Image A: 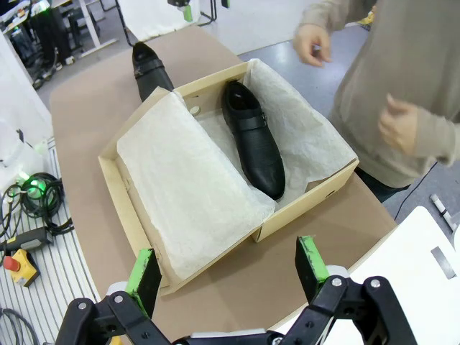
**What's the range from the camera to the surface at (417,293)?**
Depth: 29.1 cm.

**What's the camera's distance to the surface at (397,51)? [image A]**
It's about 36.2 cm away.

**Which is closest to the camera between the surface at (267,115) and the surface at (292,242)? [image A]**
The surface at (292,242) is nearer.

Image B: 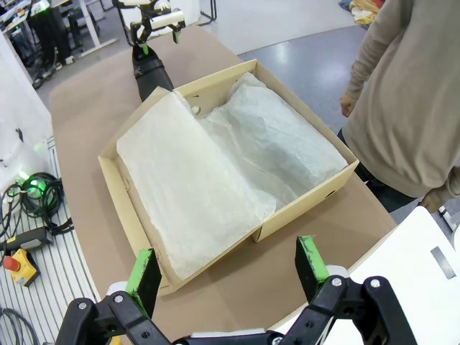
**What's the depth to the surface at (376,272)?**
Around 29.9 cm.

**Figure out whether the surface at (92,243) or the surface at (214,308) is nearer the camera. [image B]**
The surface at (214,308), by the look of it.

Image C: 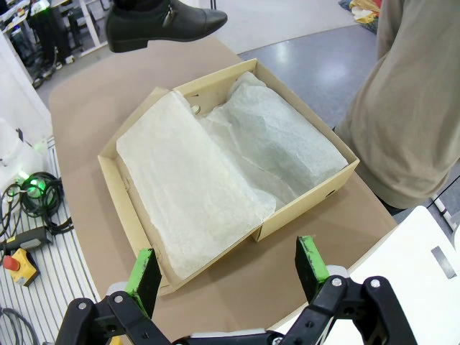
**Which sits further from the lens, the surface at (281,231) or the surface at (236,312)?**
Looks like the surface at (281,231).

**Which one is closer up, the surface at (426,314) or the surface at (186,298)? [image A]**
The surface at (426,314) is the nearer one.

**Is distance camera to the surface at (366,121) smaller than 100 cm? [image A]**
Yes

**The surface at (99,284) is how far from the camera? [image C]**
I'd say 46.4 cm.

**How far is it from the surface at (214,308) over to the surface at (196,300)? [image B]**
approx 3.8 cm

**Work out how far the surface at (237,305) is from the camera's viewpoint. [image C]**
It's about 41.4 cm away.

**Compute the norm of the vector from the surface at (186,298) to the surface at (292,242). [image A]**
I get 21.5 cm.

